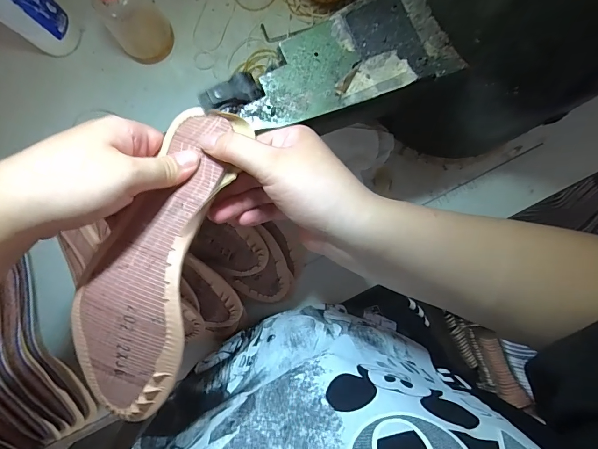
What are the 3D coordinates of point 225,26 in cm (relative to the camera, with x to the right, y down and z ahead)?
(-9.3, -25.0, 45.3)

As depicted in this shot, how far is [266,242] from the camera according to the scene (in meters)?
0.404

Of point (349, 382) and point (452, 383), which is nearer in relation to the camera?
point (349, 382)

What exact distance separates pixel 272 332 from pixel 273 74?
0.249 metres

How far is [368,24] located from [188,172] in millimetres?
174

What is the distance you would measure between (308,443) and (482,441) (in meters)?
0.088

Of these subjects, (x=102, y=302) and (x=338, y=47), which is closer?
(x=102, y=302)

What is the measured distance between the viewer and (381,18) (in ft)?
0.883

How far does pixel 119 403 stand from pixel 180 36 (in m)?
0.416

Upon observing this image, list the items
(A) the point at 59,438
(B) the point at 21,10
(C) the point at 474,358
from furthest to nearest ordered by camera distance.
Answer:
(C) the point at 474,358 > (A) the point at 59,438 > (B) the point at 21,10

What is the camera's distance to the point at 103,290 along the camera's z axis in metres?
0.236

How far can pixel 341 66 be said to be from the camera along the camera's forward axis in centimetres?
27.0

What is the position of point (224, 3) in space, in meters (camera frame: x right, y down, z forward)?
(-0.094, -0.279, 0.453)

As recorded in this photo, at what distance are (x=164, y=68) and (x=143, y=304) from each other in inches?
13.40

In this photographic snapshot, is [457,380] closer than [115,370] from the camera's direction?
No

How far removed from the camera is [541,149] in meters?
0.441

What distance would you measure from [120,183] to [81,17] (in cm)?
37.6

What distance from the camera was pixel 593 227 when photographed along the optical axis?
0.873 metres

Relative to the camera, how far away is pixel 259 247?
0.398 metres

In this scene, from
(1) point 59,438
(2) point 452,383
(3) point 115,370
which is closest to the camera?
(3) point 115,370

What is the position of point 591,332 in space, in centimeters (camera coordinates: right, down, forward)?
(17.5, 6.4, 21.4)

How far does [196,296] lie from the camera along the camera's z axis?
0.383 meters

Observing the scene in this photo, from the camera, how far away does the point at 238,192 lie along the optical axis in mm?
272
